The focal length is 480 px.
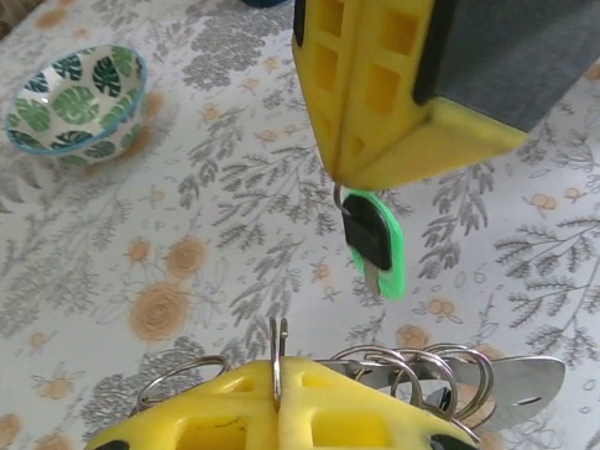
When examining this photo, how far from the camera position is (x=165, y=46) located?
479 mm

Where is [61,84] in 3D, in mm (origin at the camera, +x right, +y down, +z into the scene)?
(-212, -124, 409)

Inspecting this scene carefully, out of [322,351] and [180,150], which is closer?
[322,351]

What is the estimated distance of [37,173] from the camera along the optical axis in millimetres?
410

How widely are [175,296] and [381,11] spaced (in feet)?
0.87

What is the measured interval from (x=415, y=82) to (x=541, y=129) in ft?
0.97

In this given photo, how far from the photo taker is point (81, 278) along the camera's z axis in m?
0.34

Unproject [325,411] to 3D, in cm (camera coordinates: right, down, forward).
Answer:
(0.4, 2.8, 7.3)

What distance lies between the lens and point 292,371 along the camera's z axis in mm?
84

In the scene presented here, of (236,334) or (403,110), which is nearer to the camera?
(403,110)

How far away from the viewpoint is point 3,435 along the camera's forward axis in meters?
0.29

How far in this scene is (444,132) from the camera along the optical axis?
0.10 metres

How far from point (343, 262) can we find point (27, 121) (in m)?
0.29

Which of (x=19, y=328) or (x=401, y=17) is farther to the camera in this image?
(x=19, y=328)

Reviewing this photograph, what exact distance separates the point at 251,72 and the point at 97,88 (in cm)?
14.1

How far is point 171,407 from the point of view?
73mm

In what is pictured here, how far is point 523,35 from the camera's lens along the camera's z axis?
90mm

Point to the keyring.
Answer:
(421, 367)
